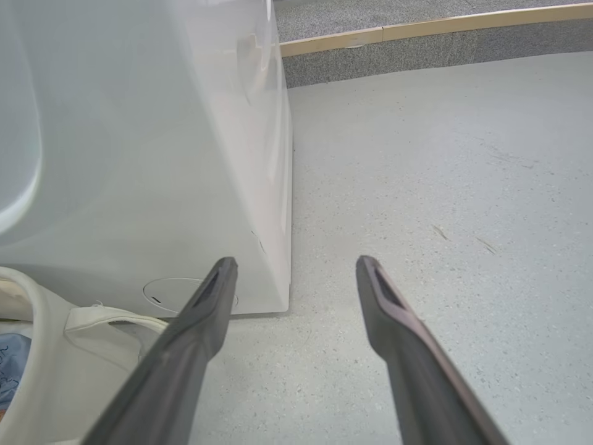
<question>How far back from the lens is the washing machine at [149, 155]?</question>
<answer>Approximately 19.4 cm.</answer>
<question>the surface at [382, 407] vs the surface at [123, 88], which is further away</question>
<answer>The surface at [382, 407].</answer>
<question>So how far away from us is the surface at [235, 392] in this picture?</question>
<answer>Approximately 37.8 cm.</answer>
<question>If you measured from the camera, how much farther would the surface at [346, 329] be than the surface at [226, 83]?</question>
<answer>Approximately 20.0 cm.</answer>
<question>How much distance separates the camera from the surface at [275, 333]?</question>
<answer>Approximately 41.9 cm.</answer>
